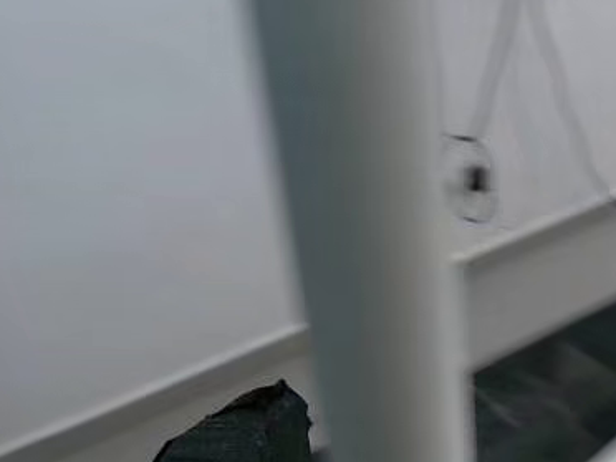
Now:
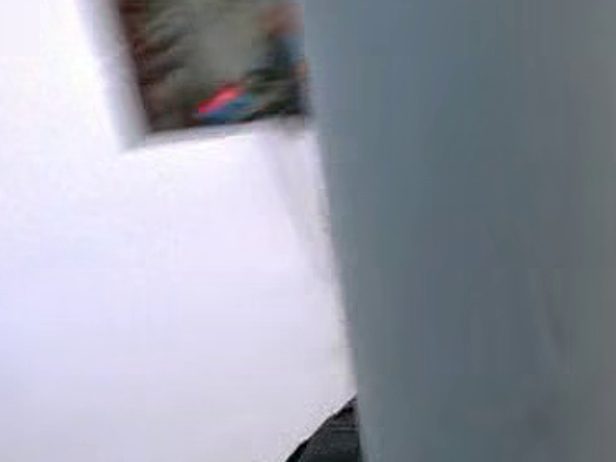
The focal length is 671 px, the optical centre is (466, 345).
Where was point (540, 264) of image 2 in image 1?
out of view
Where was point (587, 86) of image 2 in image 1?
out of view
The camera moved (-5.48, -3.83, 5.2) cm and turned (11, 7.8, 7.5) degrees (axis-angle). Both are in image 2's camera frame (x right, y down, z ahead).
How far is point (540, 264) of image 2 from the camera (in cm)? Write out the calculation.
Match in image 1: out of view, so can't triangulate
Depth by eye ≈ 5.7 cm
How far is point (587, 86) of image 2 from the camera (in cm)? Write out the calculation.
Match in image 1: out of view, so can't triangulate
Depth by eye ≈ 5.3 cm
